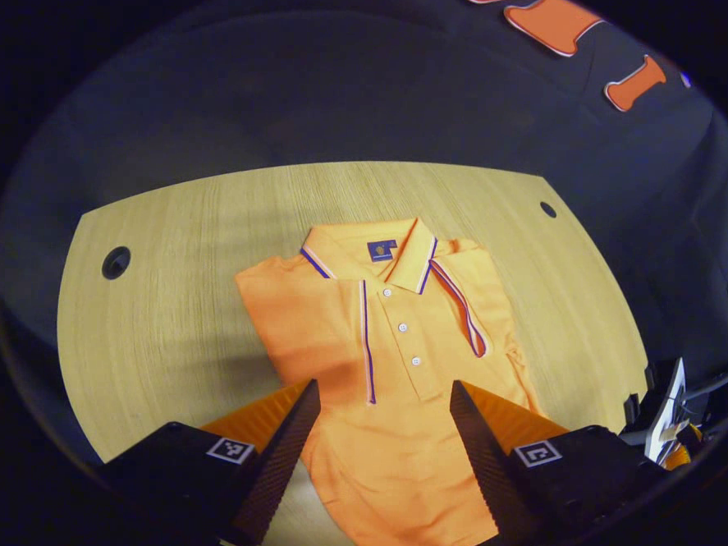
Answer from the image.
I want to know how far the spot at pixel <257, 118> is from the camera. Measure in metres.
0.279
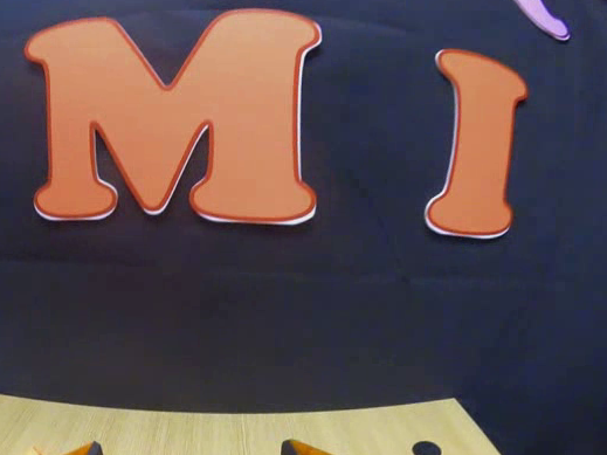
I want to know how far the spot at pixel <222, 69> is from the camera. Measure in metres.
0.376
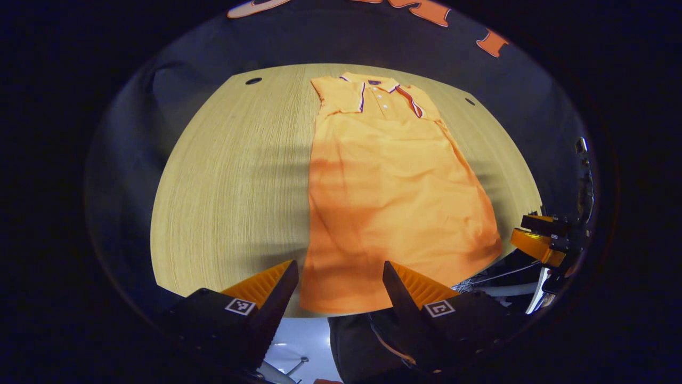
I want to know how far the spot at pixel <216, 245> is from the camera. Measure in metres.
0.184
